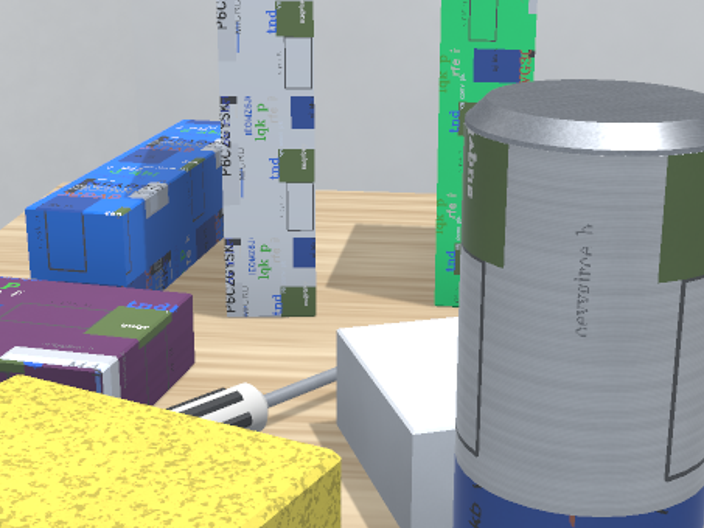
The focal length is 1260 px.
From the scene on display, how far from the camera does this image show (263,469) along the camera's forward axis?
30.2 centimetres

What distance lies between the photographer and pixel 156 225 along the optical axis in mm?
525

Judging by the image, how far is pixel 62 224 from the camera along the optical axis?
497 millimetres

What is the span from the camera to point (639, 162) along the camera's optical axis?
218mm

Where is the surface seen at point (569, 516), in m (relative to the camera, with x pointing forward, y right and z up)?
(0.240, 0.042, -0.048)

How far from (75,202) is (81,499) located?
9.23 inches

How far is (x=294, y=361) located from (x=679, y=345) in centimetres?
25.0

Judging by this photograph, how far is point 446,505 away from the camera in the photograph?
0.340 m

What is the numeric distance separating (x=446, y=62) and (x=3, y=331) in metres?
0.194

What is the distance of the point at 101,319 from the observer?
0.429 meters

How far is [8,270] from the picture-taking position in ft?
1.858

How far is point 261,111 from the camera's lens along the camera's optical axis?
1.585 feet

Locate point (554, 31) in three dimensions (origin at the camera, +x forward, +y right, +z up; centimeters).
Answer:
(85.8, 13.8, 15.9)
